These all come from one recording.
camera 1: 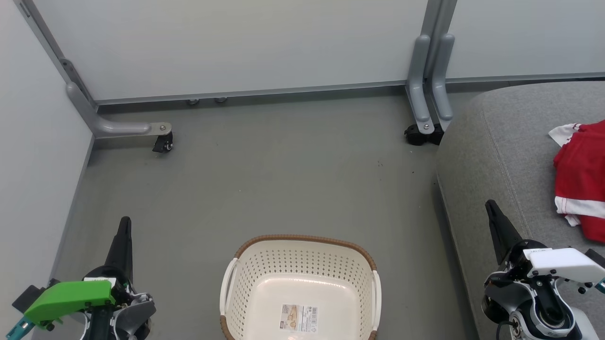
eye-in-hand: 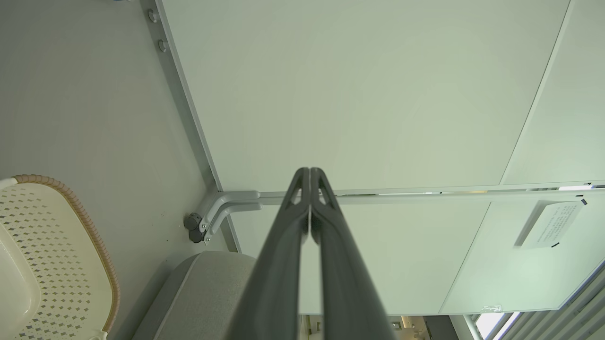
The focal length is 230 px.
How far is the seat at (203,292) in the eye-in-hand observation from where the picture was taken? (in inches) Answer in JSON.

{"result_in": 24}

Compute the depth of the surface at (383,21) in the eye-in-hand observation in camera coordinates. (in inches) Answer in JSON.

{"result_in": 25}

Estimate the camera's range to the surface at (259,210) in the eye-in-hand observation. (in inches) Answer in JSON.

{"result_in": 41}

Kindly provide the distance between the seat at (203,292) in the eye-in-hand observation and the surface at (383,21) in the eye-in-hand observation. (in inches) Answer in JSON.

{"result_in": 35}

